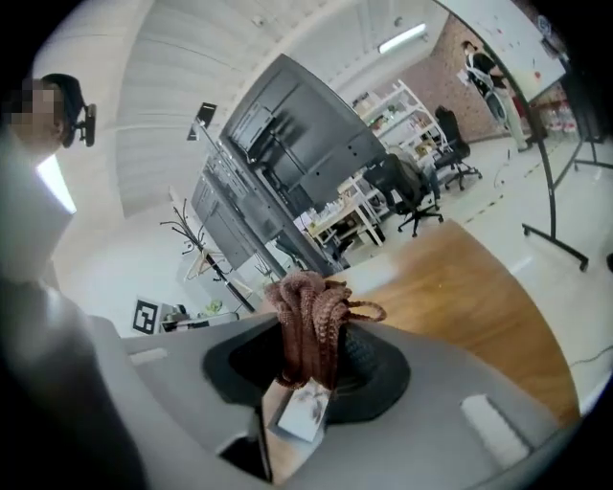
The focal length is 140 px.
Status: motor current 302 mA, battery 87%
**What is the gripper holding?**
A bundle of brown braided cord

**Please report the distance between the lens and the spot at <306, 320>. In m, please. Answer in JSON.**
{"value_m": 0.089}

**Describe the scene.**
A fisheye view shows a bright indoor workspace with a wooden table in front and a bundle of brown cord at the gripper. Behind it are large dark screens on stands, black office chairs, white shelves and a coat rack. One person is near a whiteboard at the upper right, and another person is close by on the left.

**Let me know the depth of point <317, 198>. In m, please. Answer in JSON.**
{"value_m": 0.558}

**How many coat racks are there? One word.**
One

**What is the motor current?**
302 mA

**distance from camera to point <300, 322>? In m, please. Answer in JSON.**
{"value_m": 0.089}

